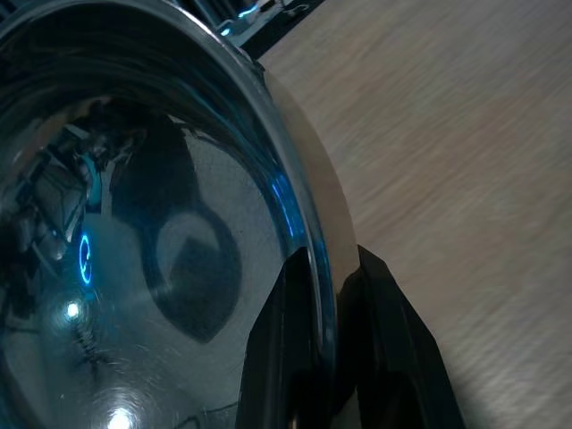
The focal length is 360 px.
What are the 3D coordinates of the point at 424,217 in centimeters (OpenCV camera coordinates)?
(7.5, 0.4, 19.6)

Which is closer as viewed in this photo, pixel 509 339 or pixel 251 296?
pixel 251 296

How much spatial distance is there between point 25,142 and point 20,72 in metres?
0.028

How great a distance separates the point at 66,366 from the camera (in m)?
0.148

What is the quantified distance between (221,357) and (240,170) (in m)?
0.061

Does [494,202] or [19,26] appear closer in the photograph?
[19,26]

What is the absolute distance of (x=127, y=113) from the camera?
0.431 feet

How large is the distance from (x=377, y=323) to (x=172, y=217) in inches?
3.38

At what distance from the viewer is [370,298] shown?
7.0 cm

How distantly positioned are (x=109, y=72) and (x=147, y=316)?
3.38 inches

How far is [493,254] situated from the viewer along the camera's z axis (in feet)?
0.571

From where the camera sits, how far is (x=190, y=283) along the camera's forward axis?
4.95 inches

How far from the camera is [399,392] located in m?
0.066

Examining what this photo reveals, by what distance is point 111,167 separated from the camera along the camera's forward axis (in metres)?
0.142

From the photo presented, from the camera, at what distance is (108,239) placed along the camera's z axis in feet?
0.477

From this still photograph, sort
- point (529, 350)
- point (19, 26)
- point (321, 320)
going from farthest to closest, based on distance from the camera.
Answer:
point (529, 350)
point (19, 26)
point (321, 320)

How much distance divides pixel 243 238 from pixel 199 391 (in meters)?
0.053

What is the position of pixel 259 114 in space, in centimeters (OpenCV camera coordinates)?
(-0.5, -1.8, 7.1)

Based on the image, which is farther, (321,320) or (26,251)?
(26,251)

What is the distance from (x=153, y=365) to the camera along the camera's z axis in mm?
130

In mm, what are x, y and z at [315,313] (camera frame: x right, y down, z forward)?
(6, 20, 70)

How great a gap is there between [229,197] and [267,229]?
0.058 ft

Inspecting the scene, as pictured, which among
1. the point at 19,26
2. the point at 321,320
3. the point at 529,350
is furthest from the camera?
the point at 529,350
